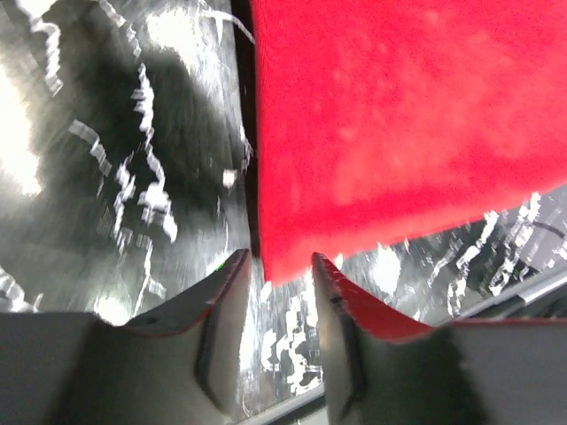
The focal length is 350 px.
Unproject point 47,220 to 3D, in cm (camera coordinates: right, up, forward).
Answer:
(-8.7, -0.2, 12.5)

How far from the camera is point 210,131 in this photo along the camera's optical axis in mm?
136

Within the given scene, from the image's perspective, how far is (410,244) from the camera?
23.5 cm

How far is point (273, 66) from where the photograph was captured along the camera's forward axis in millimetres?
125

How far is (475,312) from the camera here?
34.9 cm

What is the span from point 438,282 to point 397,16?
0.212 m

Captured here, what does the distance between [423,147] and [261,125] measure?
0.086 metres

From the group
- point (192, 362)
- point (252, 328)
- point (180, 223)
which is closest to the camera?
point (192, 362)

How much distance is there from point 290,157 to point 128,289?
0.308 ft

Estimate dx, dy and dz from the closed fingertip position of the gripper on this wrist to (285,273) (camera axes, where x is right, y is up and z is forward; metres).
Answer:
(0.002, -0.010, 0.029)

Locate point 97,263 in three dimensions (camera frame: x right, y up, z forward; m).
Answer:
(-0.078, -0.020, 0.142)

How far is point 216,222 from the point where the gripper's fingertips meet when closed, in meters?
0.035

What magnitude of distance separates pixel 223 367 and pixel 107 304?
0.279 feet

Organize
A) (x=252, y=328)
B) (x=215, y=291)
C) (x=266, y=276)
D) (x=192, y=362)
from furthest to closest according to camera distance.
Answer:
(x=252, y=328) > (x=266, y=276) > (x=215, y=291) > (x=192, y=362)

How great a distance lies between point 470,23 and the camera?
5.74 inches

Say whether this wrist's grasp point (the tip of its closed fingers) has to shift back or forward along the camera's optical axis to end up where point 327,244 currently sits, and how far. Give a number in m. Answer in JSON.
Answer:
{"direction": "forward", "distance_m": 0.030}

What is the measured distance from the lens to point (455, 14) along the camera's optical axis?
0.141 m

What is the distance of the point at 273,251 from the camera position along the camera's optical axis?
0.551 feet

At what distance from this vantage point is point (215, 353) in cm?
8.5

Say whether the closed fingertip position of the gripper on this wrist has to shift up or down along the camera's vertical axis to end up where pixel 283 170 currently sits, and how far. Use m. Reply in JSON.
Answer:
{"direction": "up", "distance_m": 0.039}

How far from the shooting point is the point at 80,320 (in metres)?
0.035

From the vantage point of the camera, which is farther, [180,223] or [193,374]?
[180,223]

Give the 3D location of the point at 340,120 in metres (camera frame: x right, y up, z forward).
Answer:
(0.024, 0.040, 0.146)

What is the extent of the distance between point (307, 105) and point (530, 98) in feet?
0.435

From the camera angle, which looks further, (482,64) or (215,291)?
(482,64)

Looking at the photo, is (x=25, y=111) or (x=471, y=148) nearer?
(x=25, y=111)

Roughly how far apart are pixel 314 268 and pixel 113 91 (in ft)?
0.373
